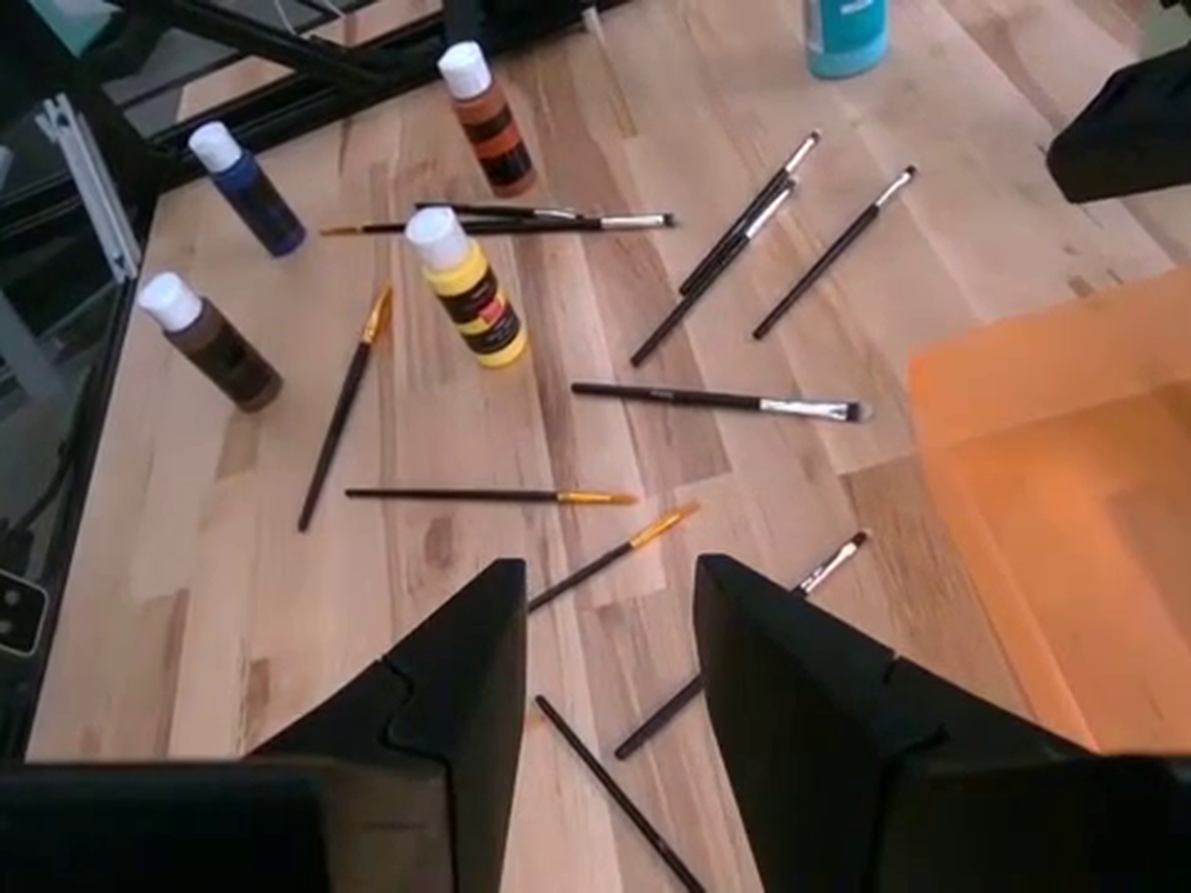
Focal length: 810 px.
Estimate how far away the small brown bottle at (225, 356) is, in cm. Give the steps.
Actual span ≈ 10.1 cm
Endpoints: (150, 281), (269, 400)
Apparent span = √((269 − 150)² + (400 − 281)²) = 168 px
Depth = focal length × actual span / apparent span = 810 × 10.1 / 168 = 48.7 cm
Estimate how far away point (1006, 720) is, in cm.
6.4
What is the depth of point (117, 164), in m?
0.69
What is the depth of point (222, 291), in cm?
60.7
